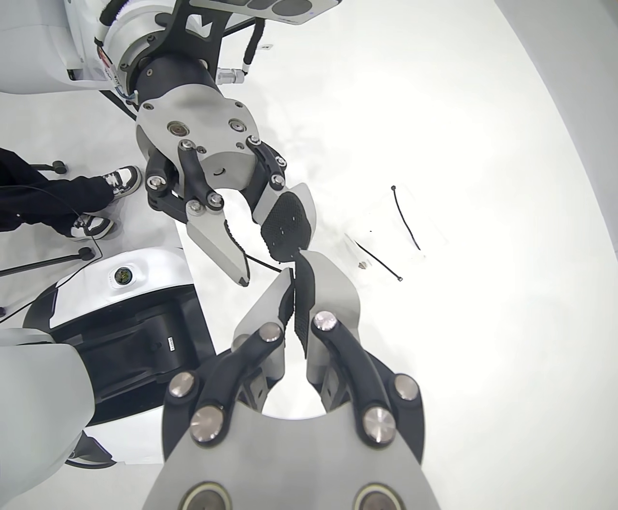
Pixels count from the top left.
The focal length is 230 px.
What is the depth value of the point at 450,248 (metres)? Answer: Approx. 0.316 metres
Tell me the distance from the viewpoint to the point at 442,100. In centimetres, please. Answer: Approx. 33.3 centimetres
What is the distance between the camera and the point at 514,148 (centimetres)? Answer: Approx. 31.8 centimetres
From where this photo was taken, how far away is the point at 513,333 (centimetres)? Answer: Approx. 29.9 centimetres
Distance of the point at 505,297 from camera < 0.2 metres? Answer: No
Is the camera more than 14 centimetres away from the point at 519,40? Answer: Yes
